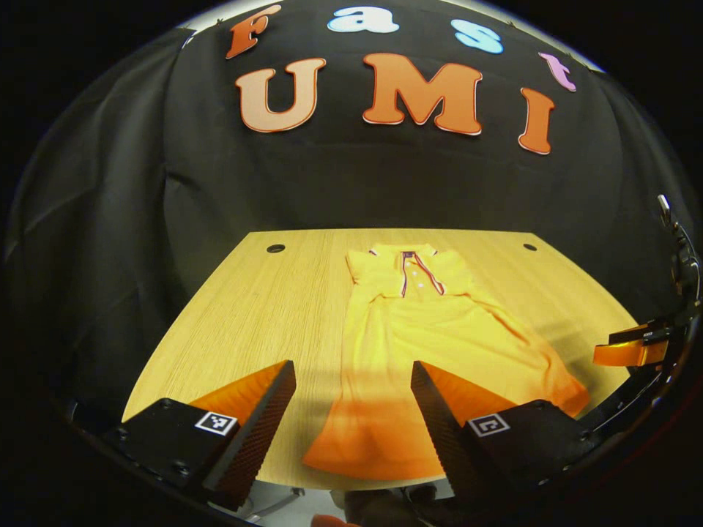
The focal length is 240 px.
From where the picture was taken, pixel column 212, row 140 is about 58 centimeters away.
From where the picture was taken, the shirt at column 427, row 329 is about 37 centimeters away.
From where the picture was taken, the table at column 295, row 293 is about 48 centimeters away.
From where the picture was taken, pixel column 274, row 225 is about 79 centimeters away.
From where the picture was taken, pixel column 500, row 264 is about 56 centimeters away.
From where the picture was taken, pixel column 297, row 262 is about 60 centimeters away.
